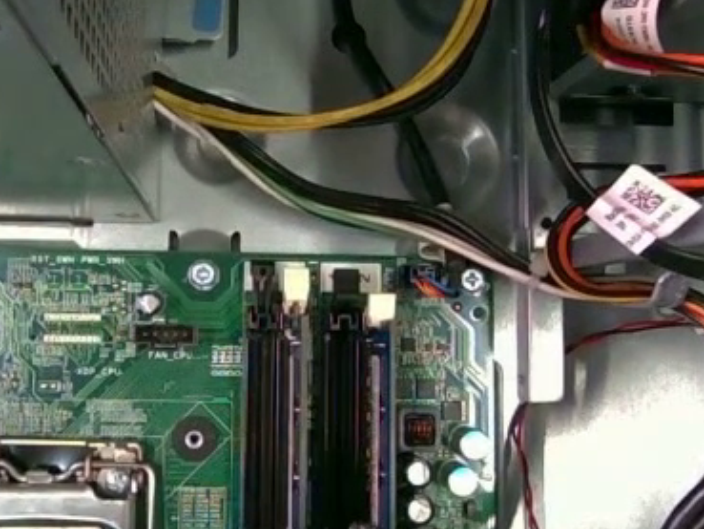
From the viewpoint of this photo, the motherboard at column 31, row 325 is 19.2 centimeters away.
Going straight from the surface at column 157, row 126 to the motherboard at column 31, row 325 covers 6.4 centimeters.
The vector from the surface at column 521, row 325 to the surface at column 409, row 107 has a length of 7.8 centimeters.
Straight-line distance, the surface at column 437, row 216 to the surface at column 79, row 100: 12.2 centimeters.
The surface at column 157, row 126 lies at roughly 20.5 centimeters from the camera.
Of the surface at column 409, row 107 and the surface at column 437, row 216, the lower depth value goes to the surface at column 409, row 107.
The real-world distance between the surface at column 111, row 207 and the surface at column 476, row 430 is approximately 10.9 centimeters.
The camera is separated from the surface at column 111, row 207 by 18.2 centimeters.
